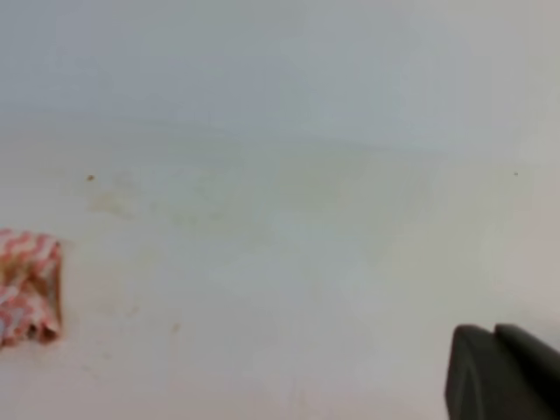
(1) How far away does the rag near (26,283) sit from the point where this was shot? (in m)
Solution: 0.371 metres
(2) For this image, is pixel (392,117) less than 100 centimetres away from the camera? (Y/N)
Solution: Y
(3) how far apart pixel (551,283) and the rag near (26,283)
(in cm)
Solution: 42.1 centimetres
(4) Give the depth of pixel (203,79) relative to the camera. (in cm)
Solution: 58.2 centimetres
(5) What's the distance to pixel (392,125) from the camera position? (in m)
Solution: 0.601 metres
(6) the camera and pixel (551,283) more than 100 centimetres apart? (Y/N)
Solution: N
